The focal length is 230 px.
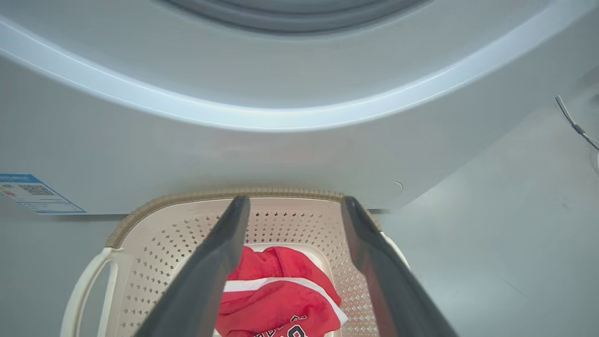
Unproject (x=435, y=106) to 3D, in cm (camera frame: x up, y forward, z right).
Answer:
(5.1, 19.5, 11.7)

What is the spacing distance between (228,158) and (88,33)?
0.437 feet

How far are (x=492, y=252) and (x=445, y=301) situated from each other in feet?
0.56

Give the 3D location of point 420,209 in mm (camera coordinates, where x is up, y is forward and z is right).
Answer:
(-89, 457, 243)

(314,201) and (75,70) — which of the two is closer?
(75,70)

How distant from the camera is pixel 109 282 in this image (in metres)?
0.19

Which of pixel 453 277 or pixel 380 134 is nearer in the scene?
pixel 380 134

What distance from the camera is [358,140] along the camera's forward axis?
0.23m

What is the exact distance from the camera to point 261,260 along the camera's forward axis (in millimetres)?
282

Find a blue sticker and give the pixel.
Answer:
(32, 193)

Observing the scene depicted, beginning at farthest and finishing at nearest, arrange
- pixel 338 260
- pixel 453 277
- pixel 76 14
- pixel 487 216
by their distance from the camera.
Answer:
pixel 487 216 > pixel 453 277 > pixel 338 260 > pixel 76 14

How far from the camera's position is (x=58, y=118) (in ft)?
0.52

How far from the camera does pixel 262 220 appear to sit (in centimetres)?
28.9

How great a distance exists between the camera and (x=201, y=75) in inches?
6.47

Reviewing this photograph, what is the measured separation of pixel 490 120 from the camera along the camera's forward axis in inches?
8.73

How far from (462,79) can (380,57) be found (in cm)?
6.9

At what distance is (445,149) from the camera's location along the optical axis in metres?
0.26

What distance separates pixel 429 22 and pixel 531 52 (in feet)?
0.27

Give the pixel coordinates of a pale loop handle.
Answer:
(101, 256)
